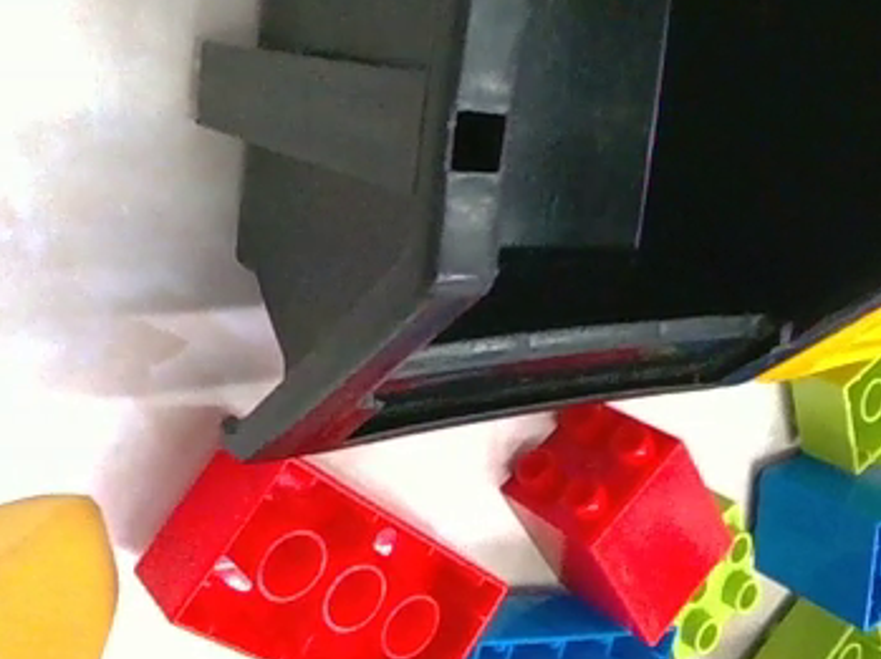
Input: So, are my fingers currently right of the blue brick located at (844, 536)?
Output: No
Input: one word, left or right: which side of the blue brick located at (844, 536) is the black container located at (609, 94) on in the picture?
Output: Left
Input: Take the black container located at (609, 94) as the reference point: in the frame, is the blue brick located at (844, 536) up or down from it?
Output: Down
